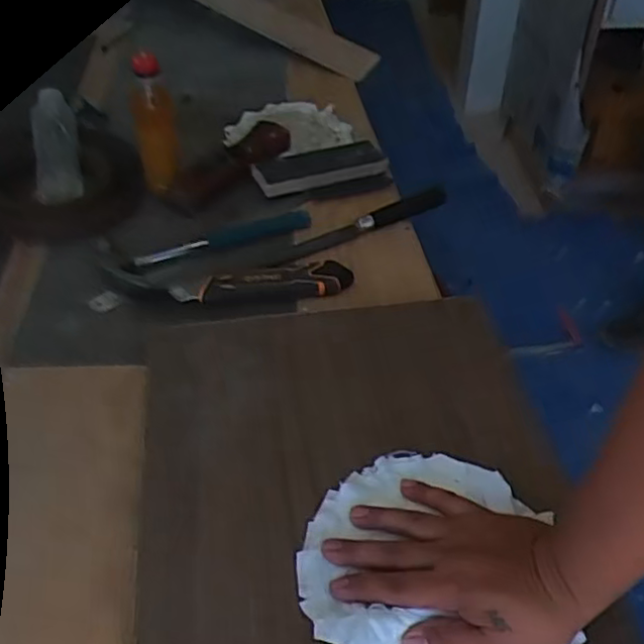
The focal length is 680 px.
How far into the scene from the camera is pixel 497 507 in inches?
20.72

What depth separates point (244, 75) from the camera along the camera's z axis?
46.12 inches

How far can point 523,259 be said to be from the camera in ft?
5.66

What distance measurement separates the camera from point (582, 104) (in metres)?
1.72

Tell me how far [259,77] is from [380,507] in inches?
34.30

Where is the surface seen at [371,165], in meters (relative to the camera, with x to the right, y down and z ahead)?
(0.068, -0.213, 0.923)

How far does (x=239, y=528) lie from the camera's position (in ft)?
1.71

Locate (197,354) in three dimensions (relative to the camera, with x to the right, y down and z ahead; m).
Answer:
(-0.120, 0.032, 0.654)

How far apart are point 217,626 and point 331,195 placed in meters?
0.57

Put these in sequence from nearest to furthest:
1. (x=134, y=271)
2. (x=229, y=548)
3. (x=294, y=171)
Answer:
(x=229, y=548) < (x=134, y=271) < (x=294, y=171)

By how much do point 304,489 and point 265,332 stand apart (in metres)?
0.18

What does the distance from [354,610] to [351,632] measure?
18mm

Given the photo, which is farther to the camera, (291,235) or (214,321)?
(291,235)

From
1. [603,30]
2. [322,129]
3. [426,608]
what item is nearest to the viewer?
[426,608]

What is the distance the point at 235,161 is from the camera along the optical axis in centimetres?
91.3

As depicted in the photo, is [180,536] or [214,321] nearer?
[180,536]

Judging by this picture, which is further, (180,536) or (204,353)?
(204,353)

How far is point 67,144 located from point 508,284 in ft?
3.83

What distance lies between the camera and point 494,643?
0.42 m

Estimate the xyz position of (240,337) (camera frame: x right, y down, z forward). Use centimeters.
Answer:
(-8.0, 1.5, 67.4)

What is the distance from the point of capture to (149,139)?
849mm

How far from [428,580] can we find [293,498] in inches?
5.30

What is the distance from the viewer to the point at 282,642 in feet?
1.49
